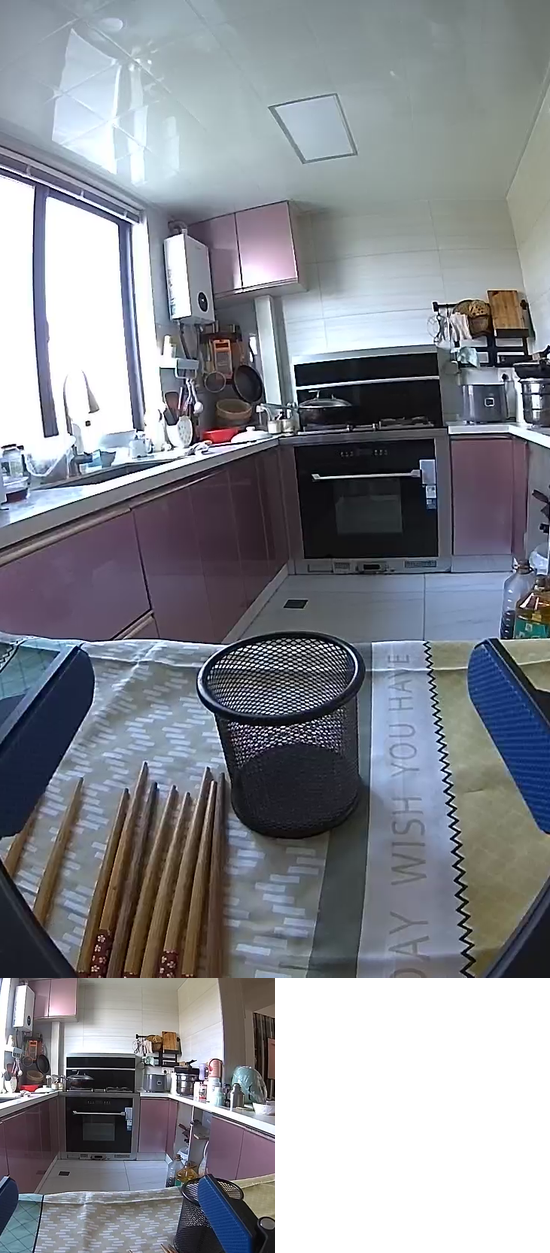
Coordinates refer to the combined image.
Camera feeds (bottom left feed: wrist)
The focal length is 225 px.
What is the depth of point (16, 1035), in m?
2.355
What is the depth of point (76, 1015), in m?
2.604
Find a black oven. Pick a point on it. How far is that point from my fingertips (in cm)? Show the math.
Where the fingertips would meet: pixel (107, 1172), depth ≈ 13.1 cm
Black oven: pixel (99, 1126), depth ≈ 250.9 cm
Forward = object depth - fingertip depth = 250.9 - 13.1 = 237.8 cm
Right of the fingertips ≈ -9.1 cm
Down from the fingertips ≈ 10.4 cm
Straight-line distance = sqrt(forward^2 + right^2 + down^2) = sqrt(237.8^2 + (-9.1)^2 + 10.4^2) = 238.2 cm
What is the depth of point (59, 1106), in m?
2.452
